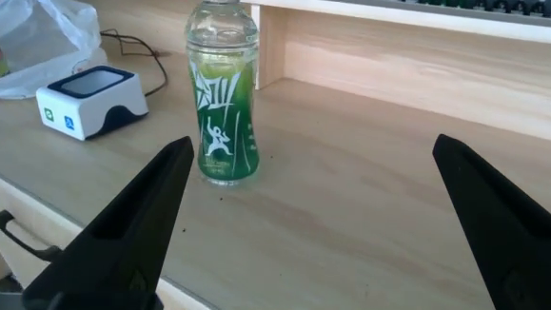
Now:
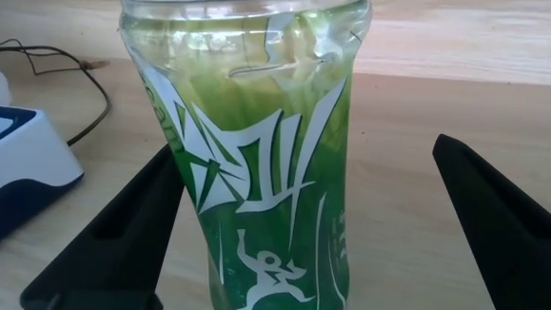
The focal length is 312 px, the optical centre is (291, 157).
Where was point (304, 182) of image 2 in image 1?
[230, 102]
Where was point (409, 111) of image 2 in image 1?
[353, 117]
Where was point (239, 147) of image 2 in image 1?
[209, 84]
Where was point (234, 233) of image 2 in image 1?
[207, 118]
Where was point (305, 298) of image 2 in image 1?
[229, 153]
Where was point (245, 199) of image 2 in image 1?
[210, 103]
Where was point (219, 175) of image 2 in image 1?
[204, 94]
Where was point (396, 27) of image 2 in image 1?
[361, 62]
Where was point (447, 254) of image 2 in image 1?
[322, 180]
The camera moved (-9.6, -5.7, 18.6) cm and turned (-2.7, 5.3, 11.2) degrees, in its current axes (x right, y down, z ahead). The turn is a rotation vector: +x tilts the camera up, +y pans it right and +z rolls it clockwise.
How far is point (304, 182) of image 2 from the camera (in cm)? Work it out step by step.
In image 1: (230, 102)
Lens distortion: small
Corrected for the turn = (230, 102) rotated by (2.7, -5.3, -11.2) degrees = (187, 102)
Disparity in x = 187 - 304 = -117 px
Pixels from centre = 187 - 291 = -104 px
Depth = (focal length * move right - pixels from centre * move ahead) / disparity = (312 * (-9.6) - (-104) * 18.6) / (-117) = (-2995.2 - (-1934.4)) / (-117) = -1060.8 / (-117) = 9.1 cm
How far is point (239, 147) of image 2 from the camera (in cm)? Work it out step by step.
In image 1: (209, 84)
Lens distortion: small
Corrected for the turn = (209, 84) rotated by (2.7, -5.3, -11.2) degrees = (162, 87)
Disparity in x = 162 - 239 = -77 px
Pixels from centre = 162 - 291 = -129 px
Depth = (focal length * move right - pixels from centre * move ahead) / disparity = (312 * (-9.6) - (-129) * 18.6) / (-77) = (-2995.2 - (-2399.4)) / (-77) = -595.8 / (-77) = 7.7 cm
